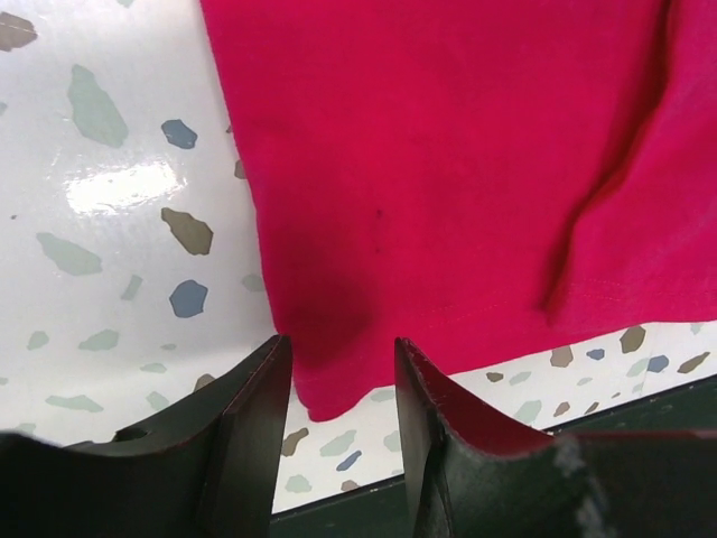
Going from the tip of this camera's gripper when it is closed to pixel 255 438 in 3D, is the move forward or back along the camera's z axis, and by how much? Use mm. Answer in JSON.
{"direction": "back", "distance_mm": 53}

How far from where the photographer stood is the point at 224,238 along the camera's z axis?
0.145 meters

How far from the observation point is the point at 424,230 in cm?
15.7

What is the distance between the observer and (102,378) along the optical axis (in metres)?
0.160

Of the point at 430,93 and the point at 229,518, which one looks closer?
the point at 229,518

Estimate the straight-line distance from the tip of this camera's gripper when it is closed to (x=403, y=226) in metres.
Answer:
0.046

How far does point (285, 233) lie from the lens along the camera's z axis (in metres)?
0.144

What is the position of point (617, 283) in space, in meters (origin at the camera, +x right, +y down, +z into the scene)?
(0.103, 0.004, 0.177)

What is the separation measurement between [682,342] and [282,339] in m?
0.218

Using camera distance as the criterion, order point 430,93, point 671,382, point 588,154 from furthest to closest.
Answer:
point 671,382 > point 588,154 > point 430,93

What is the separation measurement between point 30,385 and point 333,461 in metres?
0.130

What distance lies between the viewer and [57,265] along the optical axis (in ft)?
0.447

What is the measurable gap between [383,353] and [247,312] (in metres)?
0.058

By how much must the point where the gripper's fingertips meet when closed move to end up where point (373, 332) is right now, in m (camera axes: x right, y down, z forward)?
(0.011, -0.001, 0.024)

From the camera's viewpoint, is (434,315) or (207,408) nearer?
(207,408)

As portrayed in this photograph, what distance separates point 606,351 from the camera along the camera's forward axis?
22.1 cm

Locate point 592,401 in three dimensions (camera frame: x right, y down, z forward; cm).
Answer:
(12.5, 7.1, 23.9)

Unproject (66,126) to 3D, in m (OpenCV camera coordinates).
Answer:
(-0.082, -0.040, 0.118)

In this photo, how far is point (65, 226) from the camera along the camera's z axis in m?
0.131

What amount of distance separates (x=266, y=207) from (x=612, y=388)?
0.211m

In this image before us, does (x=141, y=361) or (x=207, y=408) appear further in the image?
(x=141, y=361)

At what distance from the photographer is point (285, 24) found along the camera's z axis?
0.116 meters

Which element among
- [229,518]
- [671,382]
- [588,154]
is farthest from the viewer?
[671,382]

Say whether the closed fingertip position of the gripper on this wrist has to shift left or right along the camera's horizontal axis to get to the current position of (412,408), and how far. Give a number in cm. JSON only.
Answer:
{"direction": "right", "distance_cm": 1.8}

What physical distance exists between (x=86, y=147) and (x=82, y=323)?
61 mm

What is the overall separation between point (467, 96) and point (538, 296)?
90 millimetres

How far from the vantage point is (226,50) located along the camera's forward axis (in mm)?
116
